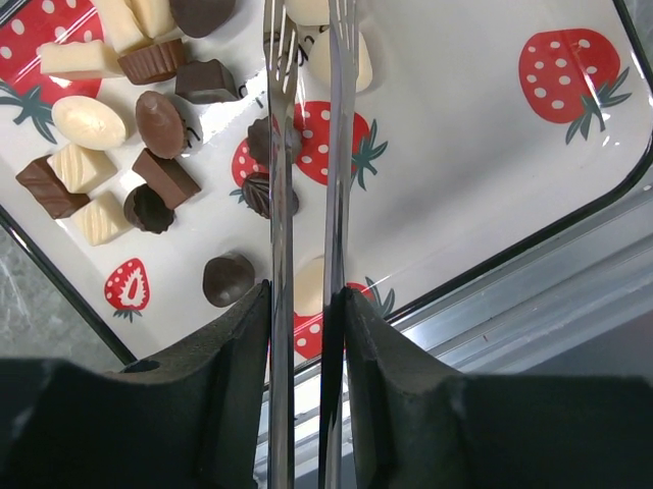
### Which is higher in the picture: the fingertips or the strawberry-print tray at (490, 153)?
the strawberry-print tray at (490, 153)

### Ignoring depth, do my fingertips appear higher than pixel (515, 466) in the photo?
yes

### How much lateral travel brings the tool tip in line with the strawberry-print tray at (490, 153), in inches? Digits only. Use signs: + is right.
4

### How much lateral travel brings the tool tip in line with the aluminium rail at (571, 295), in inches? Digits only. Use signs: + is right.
6

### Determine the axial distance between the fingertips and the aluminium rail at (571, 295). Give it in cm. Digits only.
6

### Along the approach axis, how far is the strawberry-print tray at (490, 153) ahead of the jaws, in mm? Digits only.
108

